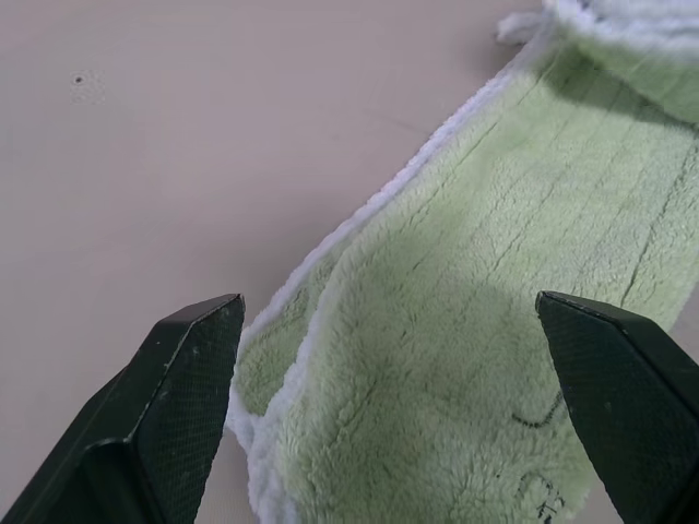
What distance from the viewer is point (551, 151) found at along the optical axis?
0.537 feet

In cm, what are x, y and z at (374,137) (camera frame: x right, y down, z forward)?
(1.1, -5.7, 19.2)

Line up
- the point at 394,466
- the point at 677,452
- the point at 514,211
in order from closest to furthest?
1. the point at 677,452
2. the point at 394,466
3. the point at 514,211

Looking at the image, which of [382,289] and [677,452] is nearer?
[677,452]

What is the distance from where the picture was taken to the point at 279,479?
9.7cm

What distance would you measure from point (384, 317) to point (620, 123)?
0.426ft

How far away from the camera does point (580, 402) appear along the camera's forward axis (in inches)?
3.32

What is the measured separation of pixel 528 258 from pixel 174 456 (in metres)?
0.114

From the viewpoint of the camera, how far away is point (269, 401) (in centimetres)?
11.2

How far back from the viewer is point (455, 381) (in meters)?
0.114

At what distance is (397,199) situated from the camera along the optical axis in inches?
5.86

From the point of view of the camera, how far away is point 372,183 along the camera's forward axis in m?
0.174

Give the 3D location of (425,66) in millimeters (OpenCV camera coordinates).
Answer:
(38, -100, 216)

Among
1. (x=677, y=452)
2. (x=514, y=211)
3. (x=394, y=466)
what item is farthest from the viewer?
(x=514, y=211)

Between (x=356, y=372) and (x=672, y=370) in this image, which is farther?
(x=356, y=372)

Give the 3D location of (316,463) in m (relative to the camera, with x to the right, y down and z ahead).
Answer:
(-0.008, 0.046, 0.099)

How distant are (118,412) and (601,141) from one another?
0.181 metres

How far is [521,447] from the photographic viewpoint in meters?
0.104

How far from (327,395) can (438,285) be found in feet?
0.156

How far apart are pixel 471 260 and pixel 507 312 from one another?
2.0 cm

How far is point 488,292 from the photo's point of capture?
0.129 m

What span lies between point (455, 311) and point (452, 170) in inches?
2.26
